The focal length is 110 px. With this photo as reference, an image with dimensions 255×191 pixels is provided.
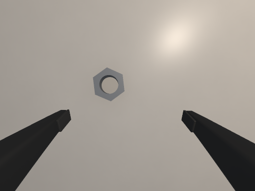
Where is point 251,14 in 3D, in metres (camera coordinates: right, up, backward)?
(0.200, 0.132, -0.185)

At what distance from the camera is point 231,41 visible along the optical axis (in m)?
0.183

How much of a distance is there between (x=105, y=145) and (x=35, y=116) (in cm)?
10.8

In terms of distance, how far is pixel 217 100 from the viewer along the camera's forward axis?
0.184 m

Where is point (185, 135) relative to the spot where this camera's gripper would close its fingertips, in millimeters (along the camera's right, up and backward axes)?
(93, -45, -77)

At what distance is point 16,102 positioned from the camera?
15.9cm

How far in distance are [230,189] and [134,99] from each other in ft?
0.724

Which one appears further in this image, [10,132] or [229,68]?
[229,68]

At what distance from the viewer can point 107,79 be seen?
169 mm

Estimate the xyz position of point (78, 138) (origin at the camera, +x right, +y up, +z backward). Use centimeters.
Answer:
(-7.1, -6.4, -16.8)

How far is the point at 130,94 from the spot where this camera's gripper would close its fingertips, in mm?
71

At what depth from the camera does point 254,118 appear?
19.0cm

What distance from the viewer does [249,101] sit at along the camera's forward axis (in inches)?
7.41

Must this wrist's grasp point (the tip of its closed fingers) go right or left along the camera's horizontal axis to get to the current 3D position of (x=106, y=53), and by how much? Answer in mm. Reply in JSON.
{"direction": "left", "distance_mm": 31}

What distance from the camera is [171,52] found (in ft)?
0.576

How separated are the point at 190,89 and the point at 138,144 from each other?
117 mm

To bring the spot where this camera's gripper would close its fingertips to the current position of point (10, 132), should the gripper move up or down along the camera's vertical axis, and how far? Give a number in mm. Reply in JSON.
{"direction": "down", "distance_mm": 34}

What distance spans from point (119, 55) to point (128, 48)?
0.056 feet

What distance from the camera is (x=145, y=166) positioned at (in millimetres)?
177

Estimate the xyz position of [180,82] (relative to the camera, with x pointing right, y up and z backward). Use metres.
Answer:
(0.082, 0.020, -0.178)

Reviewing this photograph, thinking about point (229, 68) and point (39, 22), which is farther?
point (229, 68)

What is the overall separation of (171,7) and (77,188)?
306 millimetres

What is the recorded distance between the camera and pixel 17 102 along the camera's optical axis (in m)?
0.160

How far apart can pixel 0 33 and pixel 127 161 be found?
254 mm
